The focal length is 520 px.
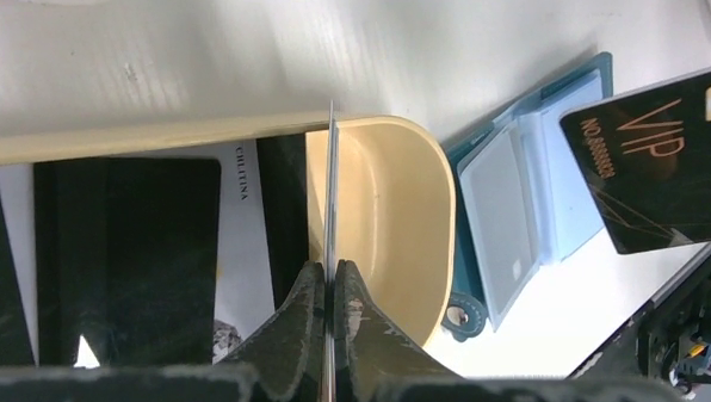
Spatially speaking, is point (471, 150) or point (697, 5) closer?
point (471, 150)

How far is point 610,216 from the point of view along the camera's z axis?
12.7cm

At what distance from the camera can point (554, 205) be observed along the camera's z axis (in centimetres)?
28.7

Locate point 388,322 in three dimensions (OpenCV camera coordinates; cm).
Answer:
(0.6, 2.2, 9.5)

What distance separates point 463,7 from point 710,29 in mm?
263

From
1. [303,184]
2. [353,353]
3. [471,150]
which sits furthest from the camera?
[471,150]

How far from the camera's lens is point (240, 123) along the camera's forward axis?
166 mm

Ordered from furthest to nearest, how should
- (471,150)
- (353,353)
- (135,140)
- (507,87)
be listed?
(507,87), (471,150), (135,140), (353,353)

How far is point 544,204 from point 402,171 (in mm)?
116

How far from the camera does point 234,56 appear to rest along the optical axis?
17.8cm

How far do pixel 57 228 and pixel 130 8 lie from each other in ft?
0.23

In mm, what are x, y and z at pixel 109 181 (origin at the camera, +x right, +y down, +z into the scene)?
(-74, -6, 151)

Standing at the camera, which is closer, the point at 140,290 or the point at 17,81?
the point at 17,81

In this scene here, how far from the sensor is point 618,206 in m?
0.12

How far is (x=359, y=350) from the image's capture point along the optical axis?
8.1 cm

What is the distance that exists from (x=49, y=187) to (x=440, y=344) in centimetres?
20.5

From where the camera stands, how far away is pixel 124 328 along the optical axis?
162 millimetres

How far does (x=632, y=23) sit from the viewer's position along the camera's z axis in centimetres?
32.5

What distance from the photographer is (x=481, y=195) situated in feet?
0.80

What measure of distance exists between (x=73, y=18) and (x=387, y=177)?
0.12 m

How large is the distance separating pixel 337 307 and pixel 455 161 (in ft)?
0.50

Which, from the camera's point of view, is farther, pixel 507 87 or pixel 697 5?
pixel 697 5

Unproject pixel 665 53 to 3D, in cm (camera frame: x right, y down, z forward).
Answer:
(21.0, -10.1, 35.6)
